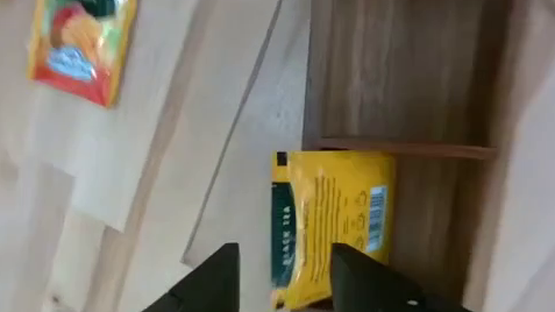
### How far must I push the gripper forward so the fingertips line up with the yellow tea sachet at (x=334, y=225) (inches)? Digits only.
2.1

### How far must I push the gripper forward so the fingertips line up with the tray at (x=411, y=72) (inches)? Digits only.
3.8

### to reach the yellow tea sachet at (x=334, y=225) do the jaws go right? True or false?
True

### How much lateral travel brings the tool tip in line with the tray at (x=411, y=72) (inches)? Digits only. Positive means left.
-2.5

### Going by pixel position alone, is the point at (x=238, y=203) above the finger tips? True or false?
True

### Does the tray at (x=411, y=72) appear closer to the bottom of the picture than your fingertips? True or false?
False

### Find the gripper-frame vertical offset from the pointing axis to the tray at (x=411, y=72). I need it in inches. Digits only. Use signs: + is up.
2.0

